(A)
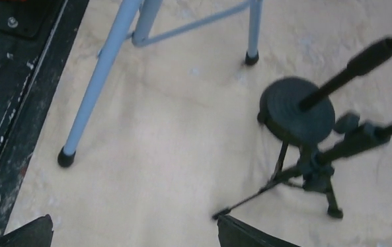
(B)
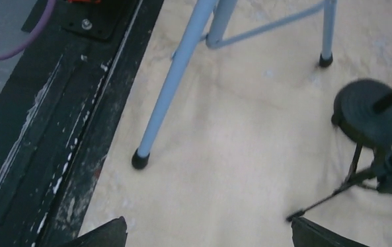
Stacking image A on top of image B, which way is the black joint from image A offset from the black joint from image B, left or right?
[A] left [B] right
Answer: [A] left
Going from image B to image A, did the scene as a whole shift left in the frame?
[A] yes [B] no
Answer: [A] yes
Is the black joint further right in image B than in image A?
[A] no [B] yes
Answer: [B] yes
